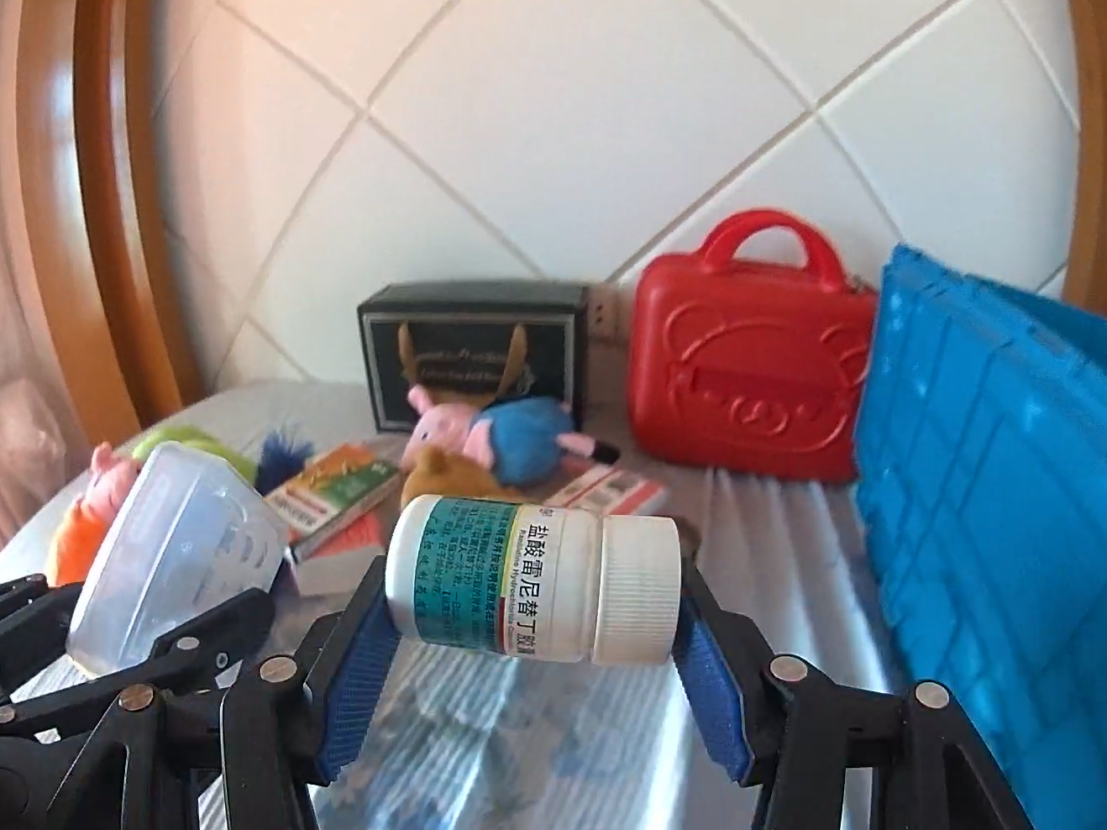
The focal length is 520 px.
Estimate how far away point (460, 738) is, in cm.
30.5
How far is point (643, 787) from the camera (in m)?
0.265
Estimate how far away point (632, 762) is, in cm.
28.3
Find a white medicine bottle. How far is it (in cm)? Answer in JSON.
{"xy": [537, 580], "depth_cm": 8.7}
